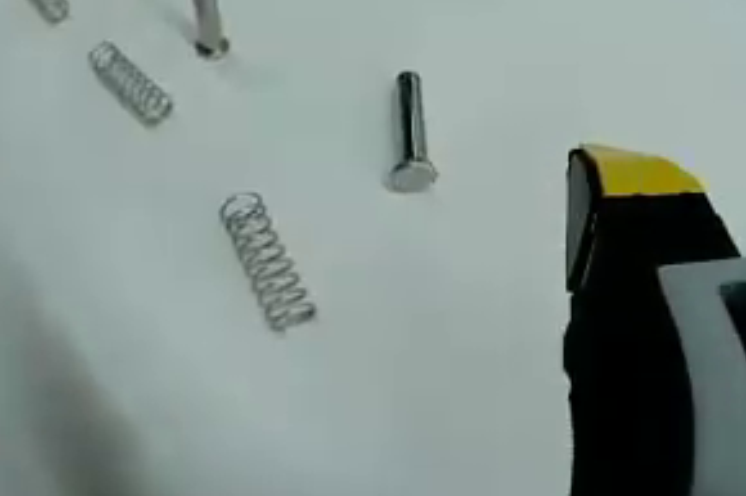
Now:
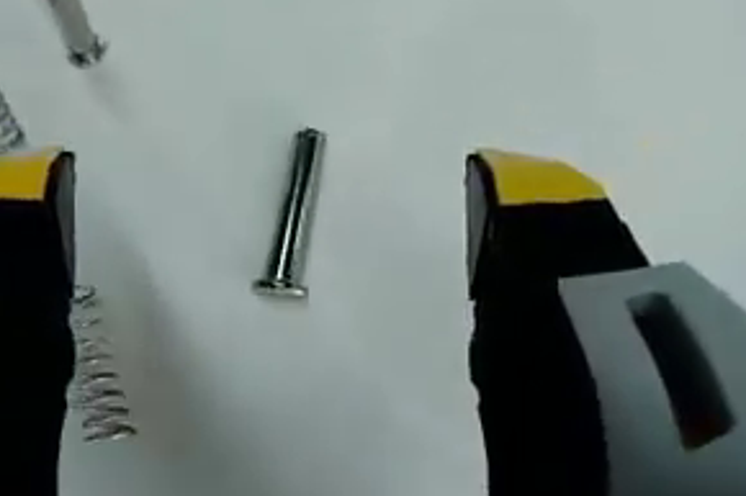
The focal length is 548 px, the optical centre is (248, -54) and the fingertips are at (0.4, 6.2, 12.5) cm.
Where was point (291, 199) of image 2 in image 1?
[405, 114]
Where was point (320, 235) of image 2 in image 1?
[431, 137]
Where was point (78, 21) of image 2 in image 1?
[213, 20]
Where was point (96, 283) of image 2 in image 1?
[259, 197]
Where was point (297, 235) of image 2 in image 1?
[415, 136]
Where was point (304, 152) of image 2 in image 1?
[406, 87]
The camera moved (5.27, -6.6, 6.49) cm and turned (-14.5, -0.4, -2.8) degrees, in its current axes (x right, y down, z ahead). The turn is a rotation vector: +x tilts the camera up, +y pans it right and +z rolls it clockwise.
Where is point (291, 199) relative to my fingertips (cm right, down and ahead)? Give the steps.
Same point in image 1: (405, 114)
Lens distortion: significant, but it mostly cancels in the depth
Without the rotation = (405, 114) rotated by (14.5, 0.4, 2.8) degrees = (397, -22)
Disparity in y = -22 - 199 = -221 px
Pixels from centre = -22 - (-54) = 32 px
Depth = (focal length * move down - pixels from centre * move ahead) / disparity = (548 * (-6.6) - 32 * 6.49) / (-221) = (-3616.8 - 207.68) / (-221) = -3824.48 / (-221) = 17.3 cm
Right of the camera ≈ 1.5 cm
Down from the camera ≈ 8.7 cm
From the fingertips = (right, down, depth) - fingertips = (1.5, 8.7, 17.3) - (0.4, 6.2, 12.5) = (1.1, 2.5, 4.8) cm
Would the fingertips close on that exact spot? no
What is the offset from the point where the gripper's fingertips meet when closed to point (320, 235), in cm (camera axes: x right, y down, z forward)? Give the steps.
Same point in image 1: (431, 137)
Lens distortion: significant, but it mostly cancels in the depth
Without the rotation = (431, 137) rotated by (14.5, 0.4, 2.8) degrees = (419, 0)
Disparity in y = 0 - 235 = -235 px
Pixels from centre = 0 - (-54) = 54 px
Depth = (focal length * move down - pixels from centre * move ahead) / disparity = (548 * (-6.6) - 54 * 6.49) / (-235) = (-3616.8 - 350.46) / (-235) = -3967.26 / (-235) = 16.9 cm
Right of the camera ≈ 2.5 cm
Down from the camera ≈ 10.0 cm
From the fingertips = (right, down, depth) - fingertips = (2.5, 10.0, 16.9) - (0.4, 6.2, 12.5) = (2.1, 3.8, 4.4) cm
Would the fingertips close on that exact spot? no
